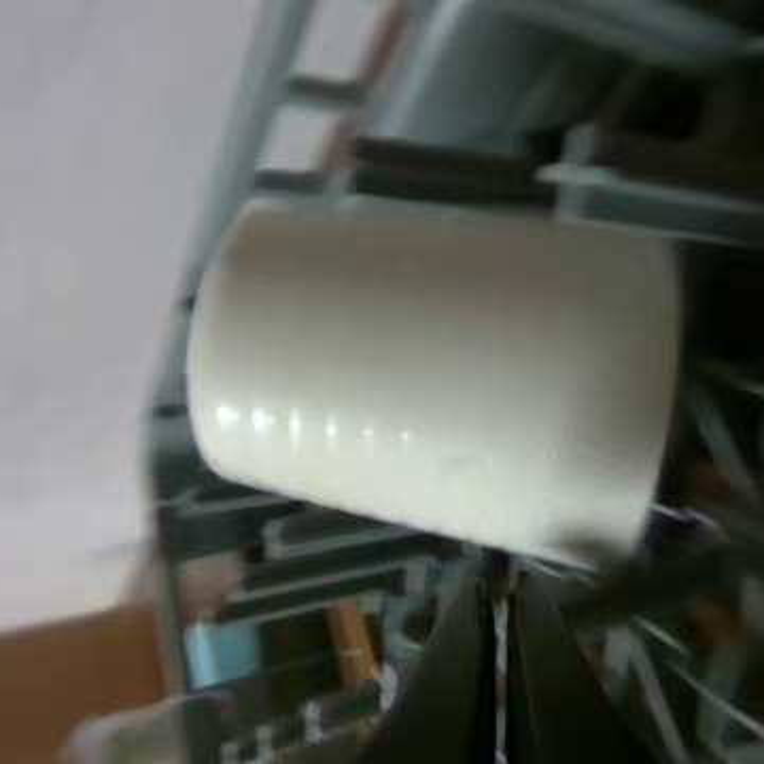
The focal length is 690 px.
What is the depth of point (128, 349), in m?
0.52
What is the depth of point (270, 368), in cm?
11.4
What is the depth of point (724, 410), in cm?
16.7
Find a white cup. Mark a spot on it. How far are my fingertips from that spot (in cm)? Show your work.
Where the fingertips would meet: pixel (484, 631), depth ≈ 9.5 cm
White cup: pixel (433, 353), depth ≈ 11.0 cm
Ahead = object depth − fingertip depth = 11.0 − 9.5 = 1.5 cm
Right of the fingertips ≈ -0.8 cm
Down from the fingertips ≈ -3.9 cm
Straight-line distance = √(ahead² + right² + down²) = √(1.5² + (-0.8)² + (-3.9)²) = 4.3 cm
